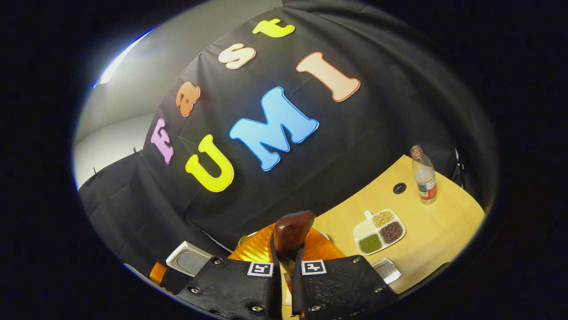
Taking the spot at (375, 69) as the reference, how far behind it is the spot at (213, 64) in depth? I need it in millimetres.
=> 144
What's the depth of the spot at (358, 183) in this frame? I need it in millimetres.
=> 620
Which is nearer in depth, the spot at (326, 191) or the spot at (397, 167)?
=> spot at (397, 167)
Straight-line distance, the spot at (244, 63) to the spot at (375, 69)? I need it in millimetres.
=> 642
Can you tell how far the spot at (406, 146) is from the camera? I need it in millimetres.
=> 518
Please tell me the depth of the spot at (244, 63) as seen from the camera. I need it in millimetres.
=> 535
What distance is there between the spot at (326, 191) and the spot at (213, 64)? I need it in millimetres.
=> 1018
